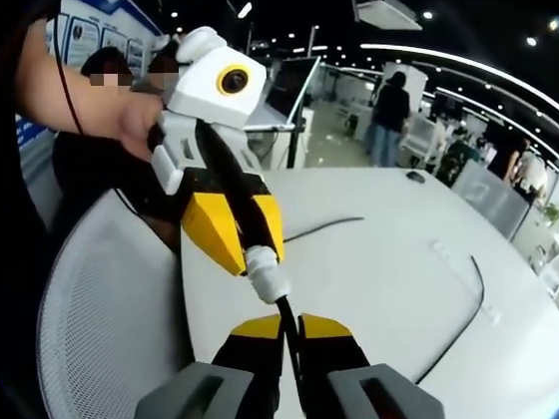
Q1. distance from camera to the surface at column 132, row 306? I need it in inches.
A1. Somewhere near 8.5 inches.

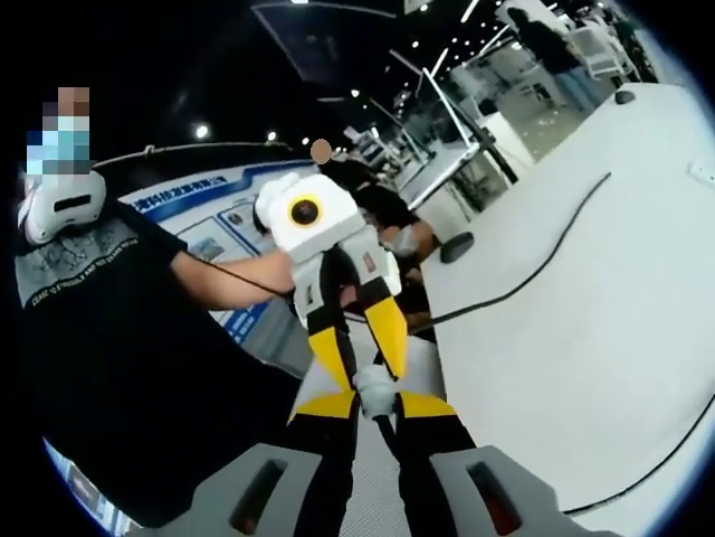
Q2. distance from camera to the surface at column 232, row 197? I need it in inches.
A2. Somewhere near 74.2 inches.

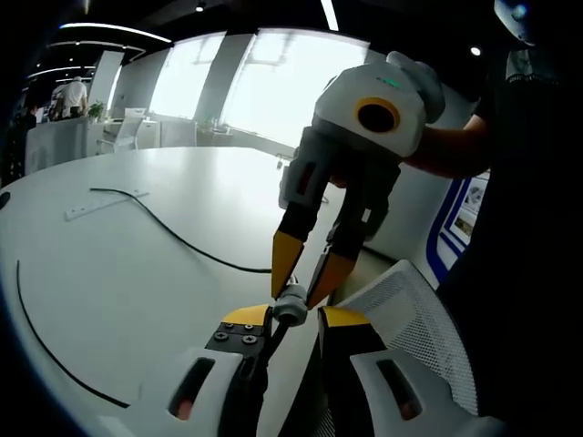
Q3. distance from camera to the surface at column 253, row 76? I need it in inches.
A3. Somewhere near 90.5 inches.

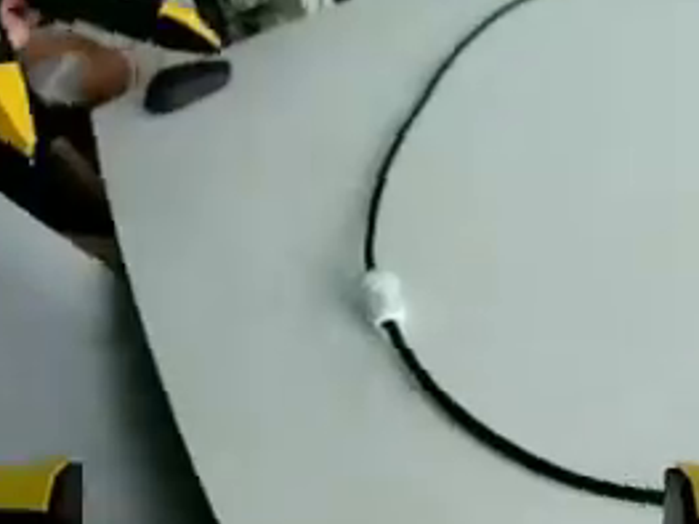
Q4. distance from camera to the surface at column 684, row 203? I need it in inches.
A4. Somewhere near 10.9 inches.

